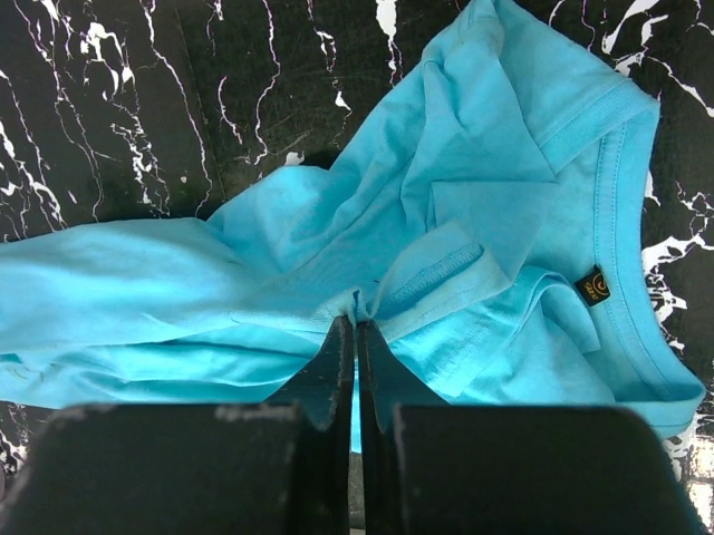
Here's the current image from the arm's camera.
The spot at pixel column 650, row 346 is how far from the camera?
Approximately 24.4 centimetres
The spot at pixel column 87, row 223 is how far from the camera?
Approximately 33.2 centimetres
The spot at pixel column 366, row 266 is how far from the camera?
Approximately 23.2 centimetres
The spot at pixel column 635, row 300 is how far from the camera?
Approximately 23.9 centimetres
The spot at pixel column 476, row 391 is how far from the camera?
Approximately 26.7 centimetres
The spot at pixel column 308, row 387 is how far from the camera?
Approximately 8.7 centimetres
